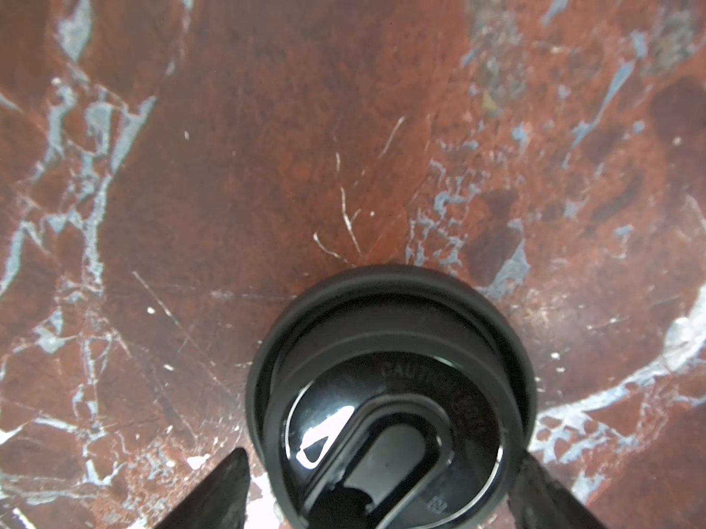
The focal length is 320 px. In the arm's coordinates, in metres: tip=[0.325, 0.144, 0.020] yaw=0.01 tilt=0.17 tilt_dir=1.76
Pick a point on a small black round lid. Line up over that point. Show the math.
Small black round lid: at (391, 403)
Spot straight below the gripper: (378, 461)
Offset right in the picture ≈ 0.003 m
Offset up in the picture ≈ 0.025 m
Picture right, in the arm's axes = (cos(yaw), sin(yaw)) = (cos(0.01), sin(0.01)) = (1.000, 0.010)
Picture up, in the arm's axes = (-sin(yaw), cos(yaw)) = (-0.010, 1.000)
Move = offset right × picture right + offset up × picture up = 0.003 × (1.000, 0.010) + 0.025 × (-0.010, 1.000) = (0.003, 0.025) m
Goal = tip + move = (0.325, 0.144) + (0.003, 0.025) = (0.328, 0.169) m
Length of the move = √(0.003² + 0.025²) = 0.025 m
Lined up to begin with (within 0.02 m)? 0.025 ≥ 0.02, so no
